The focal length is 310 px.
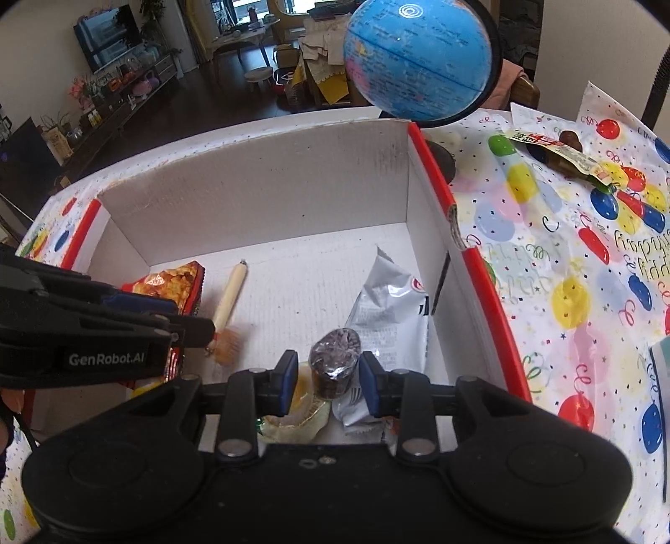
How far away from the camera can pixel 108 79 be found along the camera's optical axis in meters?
2.21

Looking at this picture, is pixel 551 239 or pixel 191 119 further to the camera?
pixel 191 119

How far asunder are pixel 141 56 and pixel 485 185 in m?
4.44

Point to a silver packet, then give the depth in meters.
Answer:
(385, 305), 0.196 meters

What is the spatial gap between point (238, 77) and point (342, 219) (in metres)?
3.44

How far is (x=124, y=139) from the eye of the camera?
2.37 meters

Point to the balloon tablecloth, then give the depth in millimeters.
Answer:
(565, 272), 224 millimeters

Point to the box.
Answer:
[251, 196]

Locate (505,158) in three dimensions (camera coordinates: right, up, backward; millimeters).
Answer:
(204, 146, -298)

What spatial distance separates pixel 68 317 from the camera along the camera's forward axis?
78 millimetres

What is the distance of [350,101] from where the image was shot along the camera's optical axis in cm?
171.9

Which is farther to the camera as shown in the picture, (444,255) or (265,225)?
(265,225)

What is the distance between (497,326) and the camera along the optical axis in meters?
0.12

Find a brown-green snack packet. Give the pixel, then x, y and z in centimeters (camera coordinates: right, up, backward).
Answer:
(573, 161), at (30.2, 15.3, -27.3)

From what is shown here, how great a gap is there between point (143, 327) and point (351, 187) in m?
0.20

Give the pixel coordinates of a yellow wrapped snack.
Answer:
(303, 404)

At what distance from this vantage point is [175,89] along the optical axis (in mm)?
3009

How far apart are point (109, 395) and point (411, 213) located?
1.002ft

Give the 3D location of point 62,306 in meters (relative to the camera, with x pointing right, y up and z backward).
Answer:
(-0.105, -0.008, -0.090)

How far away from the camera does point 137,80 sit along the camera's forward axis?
2.51 m

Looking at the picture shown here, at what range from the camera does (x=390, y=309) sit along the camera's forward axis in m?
0.19

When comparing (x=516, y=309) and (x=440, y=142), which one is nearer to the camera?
(x=516, y=309)
